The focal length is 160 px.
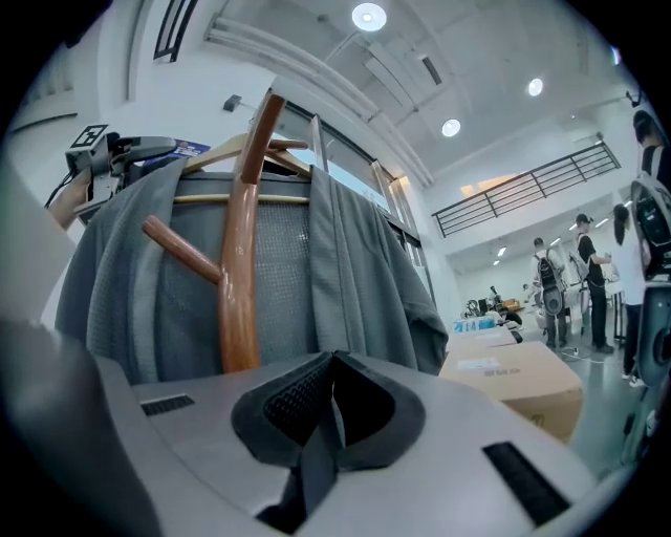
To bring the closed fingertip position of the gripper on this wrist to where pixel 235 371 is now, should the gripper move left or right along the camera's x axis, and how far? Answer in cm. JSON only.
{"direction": "left", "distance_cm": 7.3}

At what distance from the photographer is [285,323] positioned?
16.1cm

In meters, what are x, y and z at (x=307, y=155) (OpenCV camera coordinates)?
(-0.364, -1.490, 1.752)

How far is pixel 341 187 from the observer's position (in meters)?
0.266

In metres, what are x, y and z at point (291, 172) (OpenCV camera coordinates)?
(-0.073, -0.164, 0.232)

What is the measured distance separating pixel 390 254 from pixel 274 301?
19.6 centimetres

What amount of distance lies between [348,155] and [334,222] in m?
3.318

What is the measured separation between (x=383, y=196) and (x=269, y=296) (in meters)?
3.330

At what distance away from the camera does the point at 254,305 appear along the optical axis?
12.9 cm

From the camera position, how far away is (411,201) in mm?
3525

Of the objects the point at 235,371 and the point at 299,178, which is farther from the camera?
the point at 299,178

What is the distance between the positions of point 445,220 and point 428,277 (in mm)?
2041

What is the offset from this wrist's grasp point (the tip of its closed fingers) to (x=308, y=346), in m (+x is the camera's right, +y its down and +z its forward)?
(-0.023, 0.030, 0.058)

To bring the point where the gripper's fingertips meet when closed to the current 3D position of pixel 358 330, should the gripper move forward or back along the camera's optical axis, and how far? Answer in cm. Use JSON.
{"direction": "forward", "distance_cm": 7.6}

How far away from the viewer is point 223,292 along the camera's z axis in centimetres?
11.5

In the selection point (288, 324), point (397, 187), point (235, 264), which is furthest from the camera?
point (397, 187)

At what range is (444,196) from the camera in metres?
3.838

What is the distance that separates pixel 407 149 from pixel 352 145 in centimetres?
145.5

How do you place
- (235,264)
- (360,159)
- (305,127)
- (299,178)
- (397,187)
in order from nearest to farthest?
(235,264) → (299,178) → (305,127) → (360,159) → (397,187)

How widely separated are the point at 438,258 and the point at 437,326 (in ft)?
11.799

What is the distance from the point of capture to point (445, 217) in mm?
3865

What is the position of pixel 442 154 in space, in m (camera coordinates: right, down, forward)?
(3.058, -3.351, 3.403)

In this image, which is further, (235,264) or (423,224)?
(423,224)

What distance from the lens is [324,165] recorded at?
164.8 centimetres

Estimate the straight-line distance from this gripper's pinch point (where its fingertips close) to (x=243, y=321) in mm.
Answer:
70

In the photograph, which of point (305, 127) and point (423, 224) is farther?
point (423, 224)

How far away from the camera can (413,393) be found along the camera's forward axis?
0.185 feet
